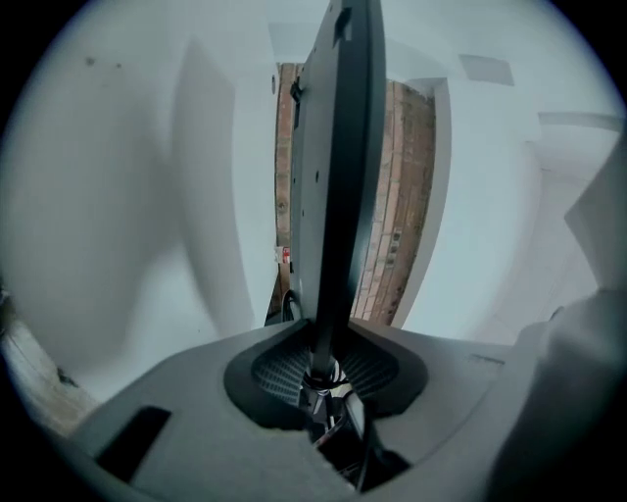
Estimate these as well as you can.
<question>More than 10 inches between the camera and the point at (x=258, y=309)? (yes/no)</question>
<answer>Yes.</answer>
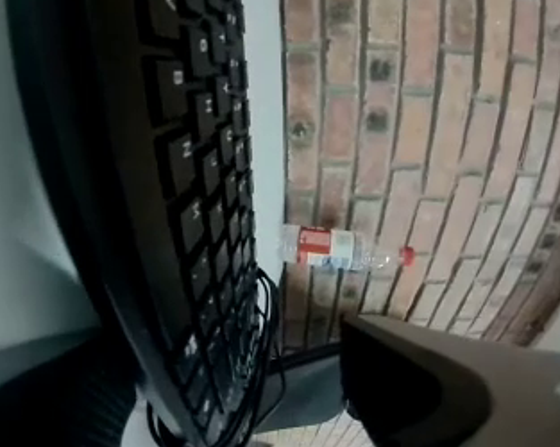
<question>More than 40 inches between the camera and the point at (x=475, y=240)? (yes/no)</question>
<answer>No.</answer>
